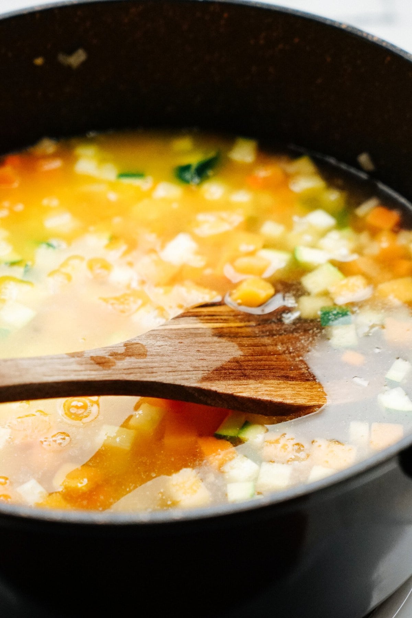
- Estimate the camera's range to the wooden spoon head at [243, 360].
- About 34 centimeters from the camera.
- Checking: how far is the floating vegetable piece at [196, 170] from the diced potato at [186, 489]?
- ~18 centimeters
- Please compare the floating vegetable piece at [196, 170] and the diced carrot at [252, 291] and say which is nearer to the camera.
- That's the diced carrot.
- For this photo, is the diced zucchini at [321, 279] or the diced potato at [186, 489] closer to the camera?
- The diced potato is in front.
